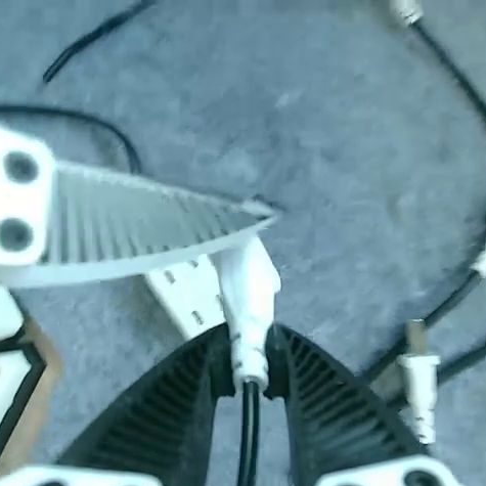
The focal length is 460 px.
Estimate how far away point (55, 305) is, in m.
0.214
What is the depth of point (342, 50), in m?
0.240
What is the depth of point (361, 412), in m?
0.091
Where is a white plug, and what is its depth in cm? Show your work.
Position in the image: (248, 275)
Edges: (241, 245), (267, 385)
Apparent size = sqrt((267 - 241)^2 + (385 - 245)^2) = 142 px
Physical size: about 3.9 cm
Depth = focal length * physical size / apparent size = 460 * 3.9 / 142 = 12.6 cm
